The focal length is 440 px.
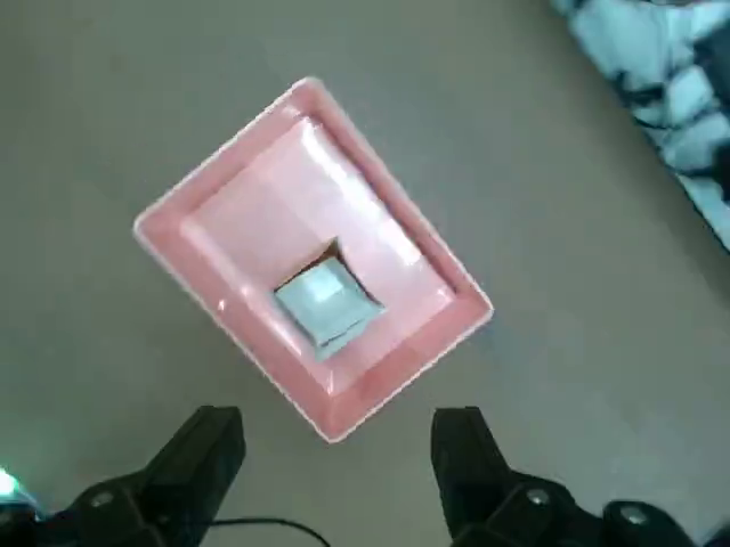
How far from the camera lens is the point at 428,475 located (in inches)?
24.06

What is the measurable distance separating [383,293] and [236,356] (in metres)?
0.21

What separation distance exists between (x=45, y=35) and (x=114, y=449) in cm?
51.1

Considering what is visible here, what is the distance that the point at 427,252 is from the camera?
55.9 centimetres

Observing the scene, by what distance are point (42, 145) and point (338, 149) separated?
0.35 meters

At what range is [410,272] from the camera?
573 millimetres

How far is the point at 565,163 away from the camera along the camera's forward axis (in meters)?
0.57

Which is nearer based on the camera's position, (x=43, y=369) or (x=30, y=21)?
(x=30, y=21)

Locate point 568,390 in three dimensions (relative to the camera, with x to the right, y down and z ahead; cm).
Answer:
(28.0, 15.7, 61.3)

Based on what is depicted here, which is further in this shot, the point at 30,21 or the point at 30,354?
the point at 30,354

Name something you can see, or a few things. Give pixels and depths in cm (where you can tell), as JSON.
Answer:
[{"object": "upright kraft carton", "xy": [327, 301]}, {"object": "pink tray", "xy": [257, 210], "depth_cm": 54.8}]

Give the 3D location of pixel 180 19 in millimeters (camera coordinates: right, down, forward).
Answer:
(-221, -304, 514)

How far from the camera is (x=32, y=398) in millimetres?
557

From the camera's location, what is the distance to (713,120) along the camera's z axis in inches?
19.87

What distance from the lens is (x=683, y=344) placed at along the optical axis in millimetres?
618

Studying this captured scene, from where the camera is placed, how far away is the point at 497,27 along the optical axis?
1.780ft

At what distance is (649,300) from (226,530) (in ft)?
2.18

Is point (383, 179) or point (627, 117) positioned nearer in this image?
point (383, 179)
